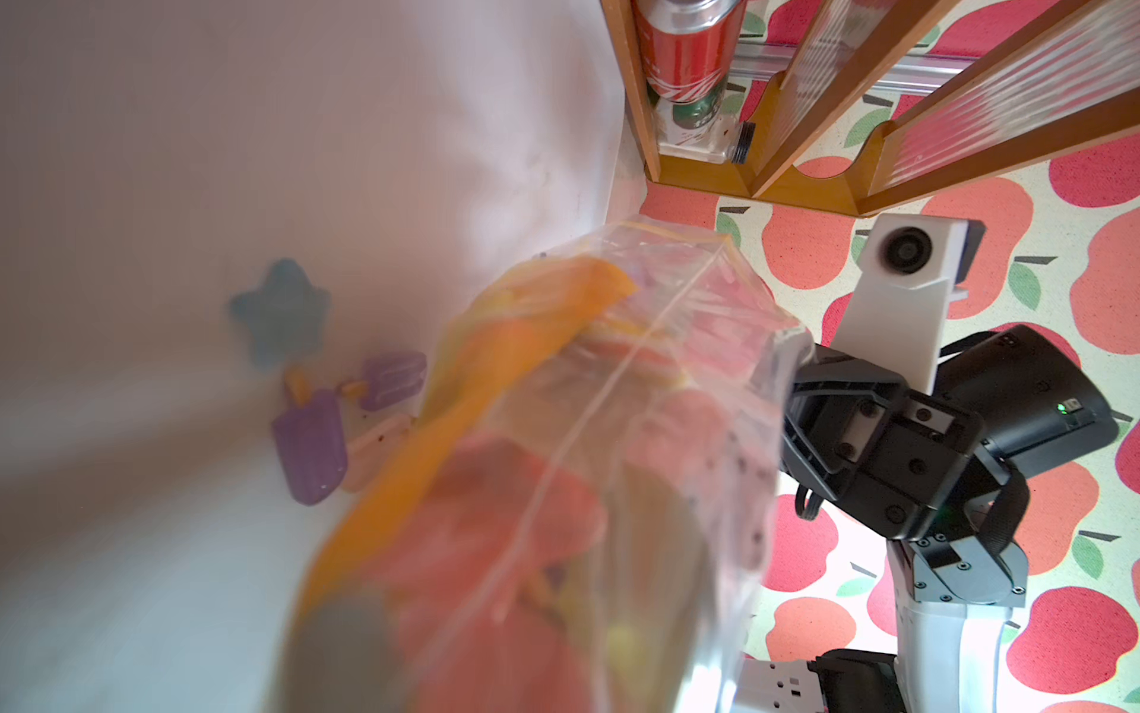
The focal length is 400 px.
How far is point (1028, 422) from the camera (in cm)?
20.6
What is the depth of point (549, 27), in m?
0.169
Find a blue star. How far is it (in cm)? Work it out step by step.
Position in the image: (279, 309)
Edges: (256, 286), (310, 353)
Size in pixels = sqrt((310 - 256)^2 + (353 - 286)^2) = 86 px
Actual size: about 1.8 cm
Depth = focal length * actual size / size in pixels = 400 * 1.8 / 86 = 8.4 cm
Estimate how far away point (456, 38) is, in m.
0.113
